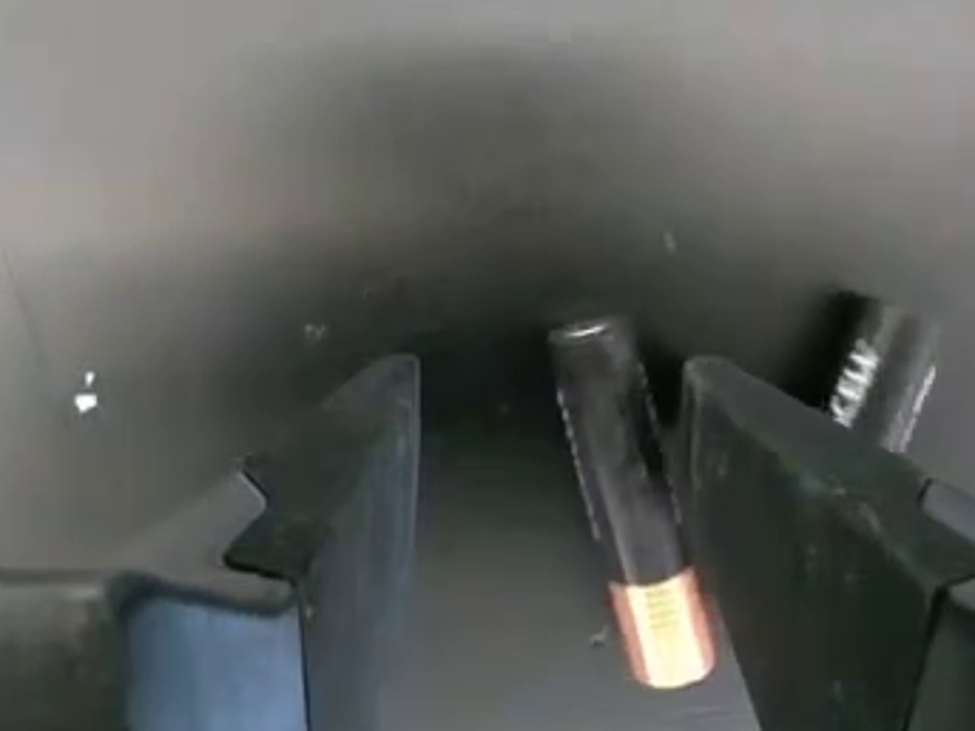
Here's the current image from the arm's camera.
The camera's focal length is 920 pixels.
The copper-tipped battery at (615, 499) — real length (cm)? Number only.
4
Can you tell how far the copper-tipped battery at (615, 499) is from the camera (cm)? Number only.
11
